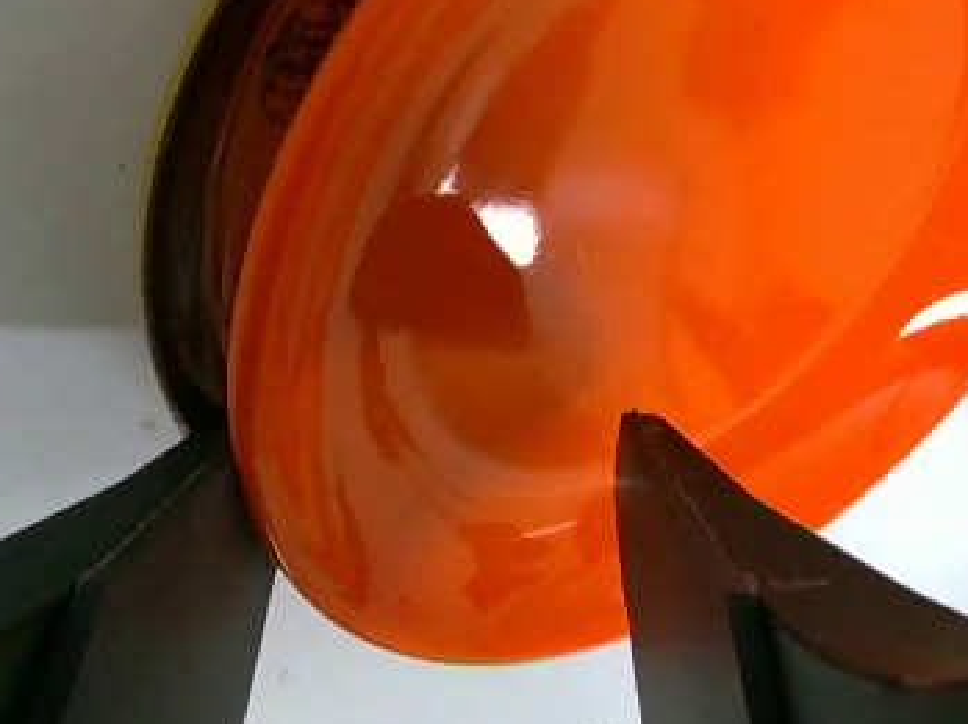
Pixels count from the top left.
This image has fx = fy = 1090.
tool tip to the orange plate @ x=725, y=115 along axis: 3.9 cm
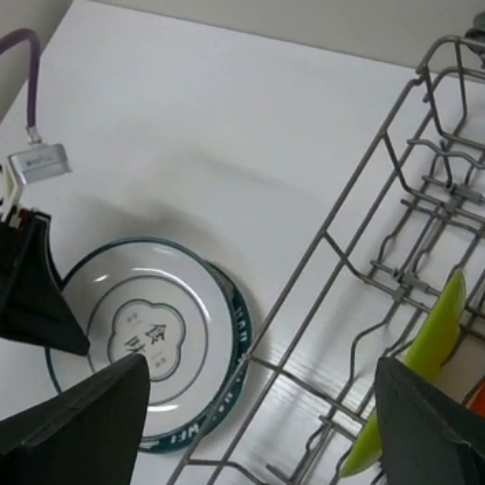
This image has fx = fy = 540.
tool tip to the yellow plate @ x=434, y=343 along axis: 8.5 cm
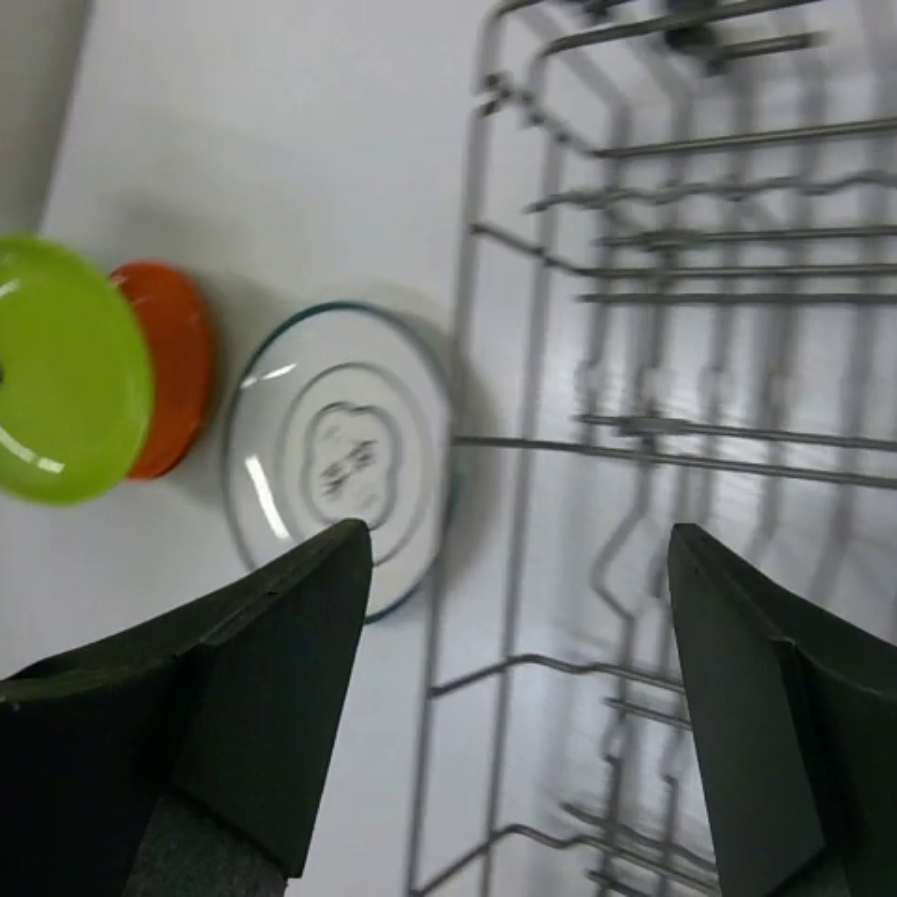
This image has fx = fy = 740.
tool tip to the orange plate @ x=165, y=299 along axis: 29.9 cm
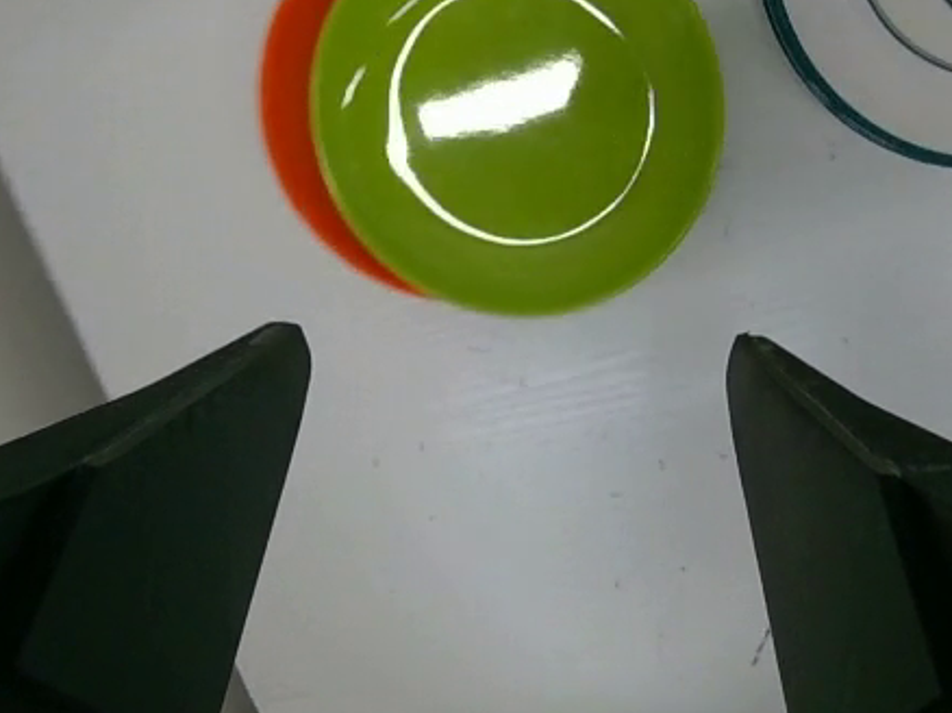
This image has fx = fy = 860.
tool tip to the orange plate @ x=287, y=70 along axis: 16.9 cm
